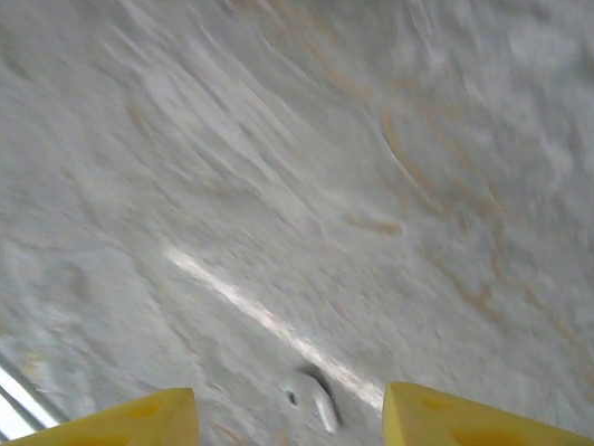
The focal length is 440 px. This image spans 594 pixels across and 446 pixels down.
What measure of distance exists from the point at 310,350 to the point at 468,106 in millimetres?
126

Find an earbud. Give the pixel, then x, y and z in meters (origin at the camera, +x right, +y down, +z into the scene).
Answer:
(319, 404), at (0.011, 0.085, 0.202)

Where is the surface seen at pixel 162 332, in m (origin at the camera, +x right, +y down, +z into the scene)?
(-0.073, 0.059, 0.232)

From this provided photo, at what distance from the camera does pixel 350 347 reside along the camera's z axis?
0.649ft

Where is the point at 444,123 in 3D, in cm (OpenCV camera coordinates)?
(6.0, -4.0, 18.0)

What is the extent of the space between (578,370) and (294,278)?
0.12 meters

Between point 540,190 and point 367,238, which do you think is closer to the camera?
point 540,190

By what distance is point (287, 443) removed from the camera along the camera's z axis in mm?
211

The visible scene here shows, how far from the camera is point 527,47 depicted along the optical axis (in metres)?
0.17

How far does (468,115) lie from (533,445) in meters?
0.14

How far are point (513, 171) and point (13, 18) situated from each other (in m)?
0.28

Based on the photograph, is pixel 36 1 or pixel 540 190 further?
pixel 36 1

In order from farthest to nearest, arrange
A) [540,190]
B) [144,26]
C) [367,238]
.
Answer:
1. [144,26]
2. [367,238]
3. [540,190]

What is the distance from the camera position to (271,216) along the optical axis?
0.21 meters

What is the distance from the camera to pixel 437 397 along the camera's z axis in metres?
0.08

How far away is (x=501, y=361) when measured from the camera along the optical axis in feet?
0.58

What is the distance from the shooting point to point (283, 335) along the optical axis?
209mm

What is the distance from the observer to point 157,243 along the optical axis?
9.04 inches
